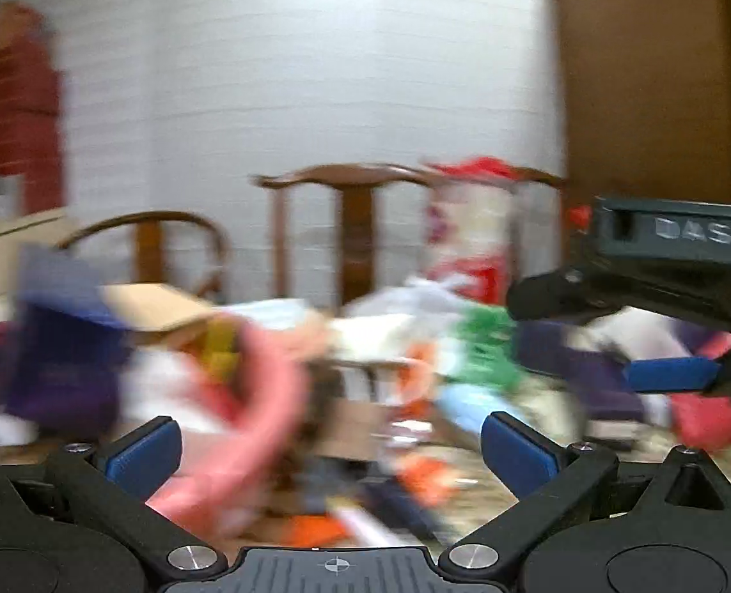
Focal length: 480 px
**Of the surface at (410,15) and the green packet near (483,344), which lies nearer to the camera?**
The green packet near (483,344)

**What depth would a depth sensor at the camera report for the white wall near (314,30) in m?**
1.33 m

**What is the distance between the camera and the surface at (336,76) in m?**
1.38 m

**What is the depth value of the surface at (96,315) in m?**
0.19 m

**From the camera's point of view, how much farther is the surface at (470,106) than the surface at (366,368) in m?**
1.02 m

